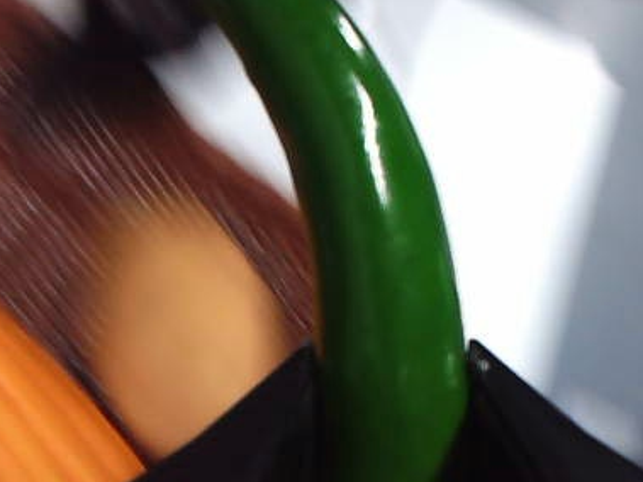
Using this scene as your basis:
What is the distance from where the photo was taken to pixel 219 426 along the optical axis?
0.333 feet

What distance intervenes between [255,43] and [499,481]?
3.07 inches

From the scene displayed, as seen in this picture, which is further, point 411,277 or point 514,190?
point 514,190

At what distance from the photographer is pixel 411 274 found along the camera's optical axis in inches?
4.44

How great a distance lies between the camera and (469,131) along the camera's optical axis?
55.1 centimetres

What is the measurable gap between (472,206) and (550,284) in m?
0.078

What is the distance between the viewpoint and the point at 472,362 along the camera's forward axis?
0.391ft

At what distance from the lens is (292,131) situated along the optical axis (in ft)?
0.400

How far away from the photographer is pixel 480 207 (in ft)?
1.775

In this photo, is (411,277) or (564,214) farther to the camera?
(564,214)

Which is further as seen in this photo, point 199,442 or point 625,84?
point 625,84

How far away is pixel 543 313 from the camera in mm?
507

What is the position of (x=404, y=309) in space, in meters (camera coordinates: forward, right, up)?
(0.111, 0.012, -0.010)

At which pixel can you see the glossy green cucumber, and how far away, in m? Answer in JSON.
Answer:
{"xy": [365, 229], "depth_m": 0.114}

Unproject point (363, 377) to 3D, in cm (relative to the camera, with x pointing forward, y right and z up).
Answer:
(11.0, 0.6, -1.9)

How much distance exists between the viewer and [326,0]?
130 mm

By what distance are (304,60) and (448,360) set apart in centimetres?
5.2

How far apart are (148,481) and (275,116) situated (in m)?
0.061
